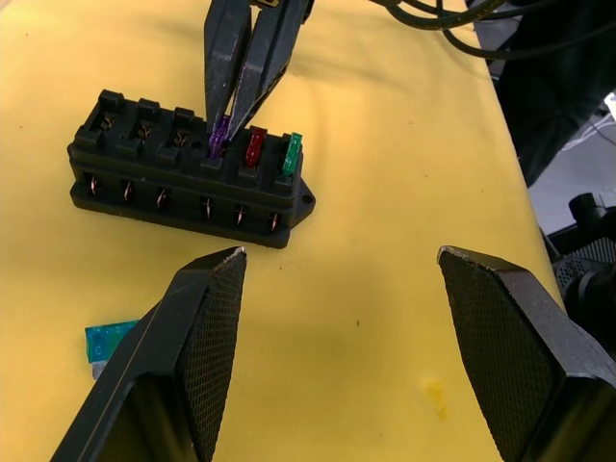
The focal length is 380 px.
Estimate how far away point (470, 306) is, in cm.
8.5
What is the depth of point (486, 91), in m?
0.301
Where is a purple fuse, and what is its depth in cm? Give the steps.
Pixel: (218, 137)
Opposite edges: (211, 158), (225, 115)
Apparent size = sqrt((225 - 211)**2 + (158 - 115)**2) = 45 px
True size ~ 1.7 cm
Depth = focal length * true size / apparent size = 380 * 1.7 / 45 = 14.4 cm
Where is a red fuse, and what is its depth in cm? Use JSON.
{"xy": [253, 153], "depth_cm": 15.4}
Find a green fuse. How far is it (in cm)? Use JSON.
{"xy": [294, 149], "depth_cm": 15.9}
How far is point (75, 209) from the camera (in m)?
0.177
